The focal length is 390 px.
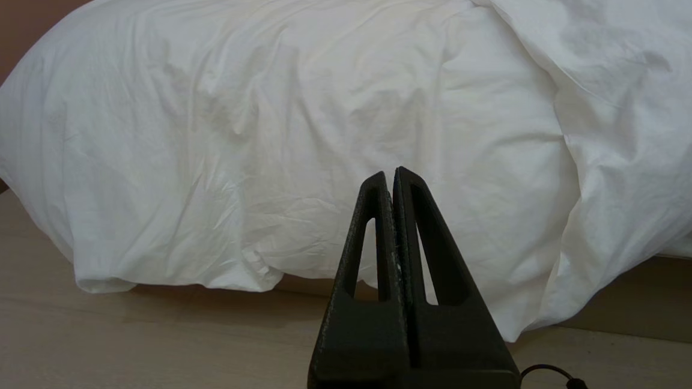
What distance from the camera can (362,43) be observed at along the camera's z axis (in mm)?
516

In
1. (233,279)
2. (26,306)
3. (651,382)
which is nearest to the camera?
(233,279)

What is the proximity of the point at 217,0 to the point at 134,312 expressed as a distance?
703 millimetres

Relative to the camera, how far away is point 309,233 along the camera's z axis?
527 mm

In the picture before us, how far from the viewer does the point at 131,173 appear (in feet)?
1.954

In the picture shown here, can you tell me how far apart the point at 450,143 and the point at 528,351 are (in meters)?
0.541

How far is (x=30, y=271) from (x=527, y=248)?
1.200m

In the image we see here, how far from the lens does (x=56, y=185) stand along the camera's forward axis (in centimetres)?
66.1

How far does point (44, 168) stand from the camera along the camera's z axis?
0.665 metres

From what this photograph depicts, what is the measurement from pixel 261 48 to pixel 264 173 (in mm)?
176

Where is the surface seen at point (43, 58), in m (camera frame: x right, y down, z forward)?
(-0.497, -0.224, 0.650)

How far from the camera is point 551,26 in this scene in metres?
0.443

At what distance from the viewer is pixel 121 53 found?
60.1 cm

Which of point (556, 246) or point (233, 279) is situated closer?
point (556, 246)

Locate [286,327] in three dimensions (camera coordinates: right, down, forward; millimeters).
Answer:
(-127, 287, 838)

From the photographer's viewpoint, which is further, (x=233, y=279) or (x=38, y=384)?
(x=38, y=384)

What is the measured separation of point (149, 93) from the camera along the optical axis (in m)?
0.583

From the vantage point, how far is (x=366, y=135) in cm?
49.1

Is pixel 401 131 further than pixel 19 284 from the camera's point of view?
No

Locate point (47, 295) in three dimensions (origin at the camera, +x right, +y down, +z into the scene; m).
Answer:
(-0.737, 0.249, 0.967)

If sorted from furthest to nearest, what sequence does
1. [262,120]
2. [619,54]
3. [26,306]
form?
[26,306] → [262,120] → [619,54]

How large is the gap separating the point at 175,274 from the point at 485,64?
0.547 metres

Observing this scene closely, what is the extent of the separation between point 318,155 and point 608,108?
0.330 meters
